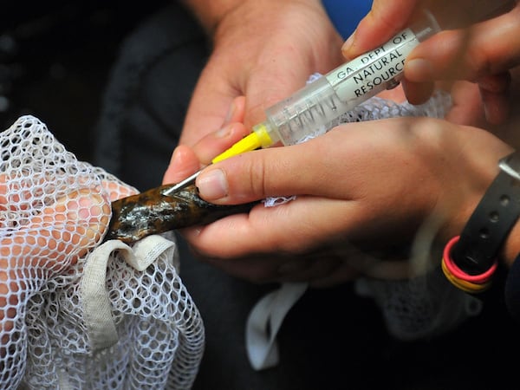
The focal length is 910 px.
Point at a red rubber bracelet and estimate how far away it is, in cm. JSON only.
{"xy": [459, 271], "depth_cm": 44.0}
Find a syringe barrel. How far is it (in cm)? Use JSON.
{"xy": [345, 87], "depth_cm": 44.9}
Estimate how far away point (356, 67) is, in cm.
44.5
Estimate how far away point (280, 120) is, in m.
0.458
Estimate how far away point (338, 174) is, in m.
0.439
